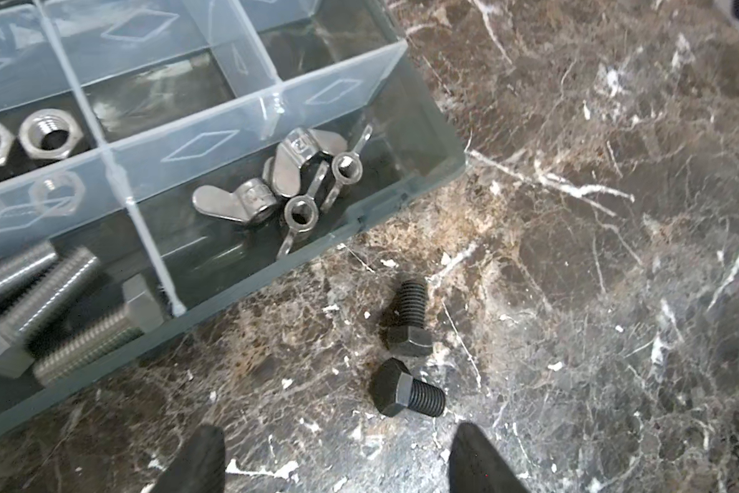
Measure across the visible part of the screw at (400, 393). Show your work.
Real span ≈ 3.4 cm
Edges: (373, 375), (433, 416)
Apparent span = √((433 - 373)² + (416 - 375)²) = 73 px
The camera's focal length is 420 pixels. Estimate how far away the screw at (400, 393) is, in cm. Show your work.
Depth = focal length · real span / apparent span = 420 · 3.4 / 73 = 19.6 cm
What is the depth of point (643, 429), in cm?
24.9
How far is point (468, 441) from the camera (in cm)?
8.6
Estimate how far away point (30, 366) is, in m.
0.162
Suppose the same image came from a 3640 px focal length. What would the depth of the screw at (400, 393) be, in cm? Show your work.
Depth = focal length · real span / apparent span = 3640 · 3.4 / 73 = 169.5 cm
